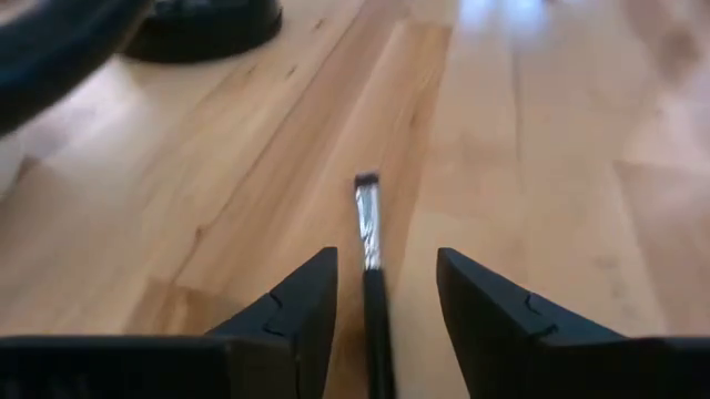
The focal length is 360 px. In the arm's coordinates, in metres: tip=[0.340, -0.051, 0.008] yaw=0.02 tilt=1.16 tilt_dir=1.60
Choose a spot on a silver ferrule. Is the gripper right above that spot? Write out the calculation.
Silver ferrule: pixel (366, 192)
Where the gripper would land: (387, 303)
Error right in the picture ~ -0.006 m
Error up in the picture ~ 0.054 m
Picture right, in the arm's axes = (cos(yaw), sin(yaw)) = (cos(0.02), sin(0.02)) = (1.000, 0.020)
Picture up, in the arm's axes = (-sin(yaw), cos(yaw)) = (-0.020, 1.000)
Move = error right * picture right + error up * picture up = -0.006 * (1.000, 0.020) + 0.054 * (-0.020, 1.000) = (-0.007, 0.054) m
Goal = tip + move = (0.340, -0.051) + (-0.007, 0.054) = (0.333, 0.003) m
Distance to move = sqrt((-0.007)**2 + 0.054**2) = 0.054 m
Lined up (within 0.02 m)? 0.054 >= 0.02, so no
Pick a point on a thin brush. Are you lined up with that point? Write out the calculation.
Thin brush: pixel (381, 371)
Where the gripper would land: (387, 303)
Error right in the picture ~ -0.003 m
Error up in the picture ~ -0.023 m
Picture right, in the arm's axes = (cos(yaw), sin(yaw)) = (cos(0.02), sin(0.02)) = (1.000, 0.020)
Picture up, in the arm's axes = (-sin(yaw), cos(yaw)) = (-0.020, 1.000)
Move = error right * picture right + error up * picture up = -0.003 * (1.000, 0.020) + (-0.023) * (-0.020, 1.000) = (-0.003, -0.023) m
Goal = tip + move = (0.340, -0.051) + (-0.003, -0.023) = (0.337, -0.074) m
Distance to move = sqrt((-0.003)**2 + (-0.023)**2) = 0.023 m
Lined up (within 0.02 m)? 0.023 >= 0.02, so no
